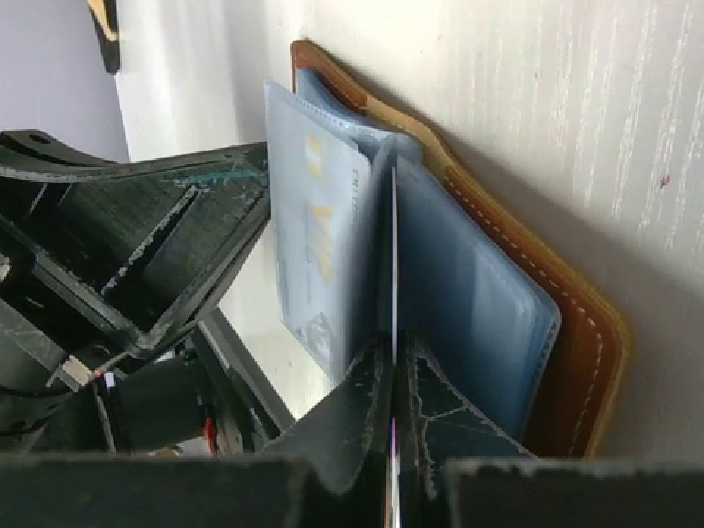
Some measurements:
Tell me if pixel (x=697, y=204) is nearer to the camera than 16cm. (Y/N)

Y.

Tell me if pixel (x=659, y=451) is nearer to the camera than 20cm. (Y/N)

Y.

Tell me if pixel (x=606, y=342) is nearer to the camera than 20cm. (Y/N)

Y.

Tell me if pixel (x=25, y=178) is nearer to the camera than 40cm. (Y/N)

Y.

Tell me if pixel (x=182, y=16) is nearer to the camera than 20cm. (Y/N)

N.

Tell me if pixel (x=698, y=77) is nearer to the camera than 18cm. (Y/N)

Y.

